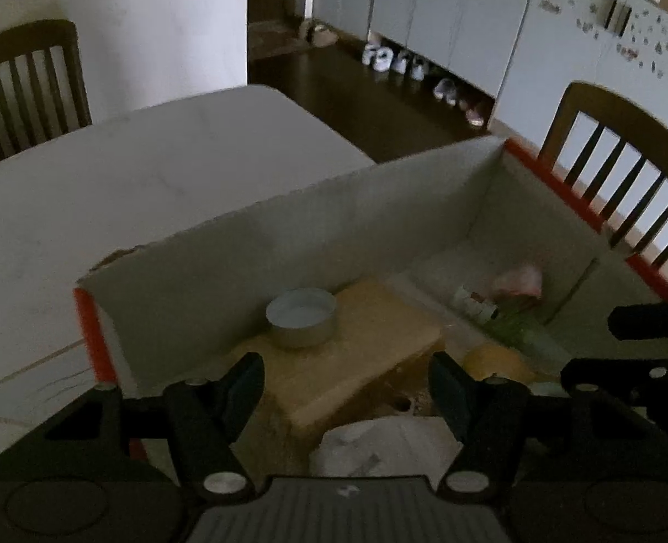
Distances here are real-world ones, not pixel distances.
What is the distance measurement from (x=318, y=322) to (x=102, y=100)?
108.5 centimetres

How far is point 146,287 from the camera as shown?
0.175 meters

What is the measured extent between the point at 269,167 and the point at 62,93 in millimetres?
825

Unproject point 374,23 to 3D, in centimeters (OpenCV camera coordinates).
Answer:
(22.6, -145.3, 211.5)

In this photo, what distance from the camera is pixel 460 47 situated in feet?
5.706

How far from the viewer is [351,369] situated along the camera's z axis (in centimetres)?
19.6

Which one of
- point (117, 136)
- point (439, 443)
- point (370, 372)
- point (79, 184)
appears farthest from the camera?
point (117, 136)

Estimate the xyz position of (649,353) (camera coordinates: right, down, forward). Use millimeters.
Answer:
(199, 54, 202)

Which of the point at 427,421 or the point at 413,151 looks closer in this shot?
the point at 427,421

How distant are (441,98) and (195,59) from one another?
1.411 meters

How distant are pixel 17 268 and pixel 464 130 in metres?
1.951

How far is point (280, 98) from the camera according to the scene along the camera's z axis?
18.06 inches

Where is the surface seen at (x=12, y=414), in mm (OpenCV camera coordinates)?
(-215, 96, 202)

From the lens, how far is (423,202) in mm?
257

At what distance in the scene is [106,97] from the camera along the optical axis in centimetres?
94.6

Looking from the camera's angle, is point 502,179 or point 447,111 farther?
point 447,111

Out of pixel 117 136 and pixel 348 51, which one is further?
pixel 348 51

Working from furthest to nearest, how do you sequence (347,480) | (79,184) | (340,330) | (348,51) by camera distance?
(348,51) → (79,184) → (340,330) → (347,480)

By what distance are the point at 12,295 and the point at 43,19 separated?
2.877 feet

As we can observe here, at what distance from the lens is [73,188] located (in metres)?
0.336

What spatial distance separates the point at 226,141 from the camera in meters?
0.395

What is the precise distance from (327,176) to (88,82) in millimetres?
922

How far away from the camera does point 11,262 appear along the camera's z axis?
0.276m
